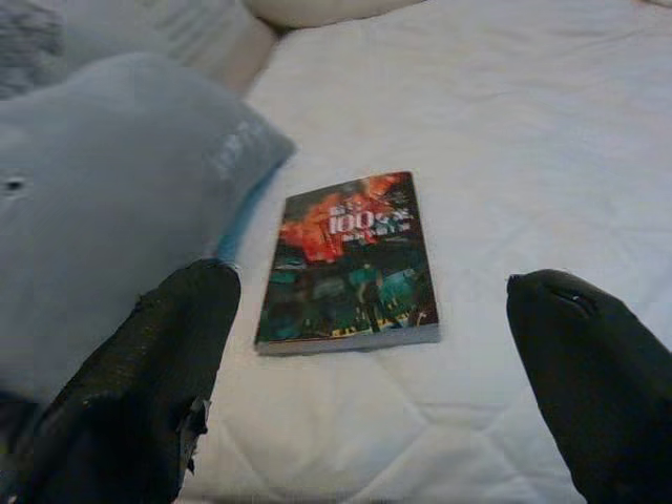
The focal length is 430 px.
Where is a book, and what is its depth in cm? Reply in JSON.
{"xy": [351, 288], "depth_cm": 36.7}
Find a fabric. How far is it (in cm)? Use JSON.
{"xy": [131, 160], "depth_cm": 36.1}
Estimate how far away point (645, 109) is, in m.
0.500
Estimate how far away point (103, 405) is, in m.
0.057
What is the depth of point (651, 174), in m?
0.413
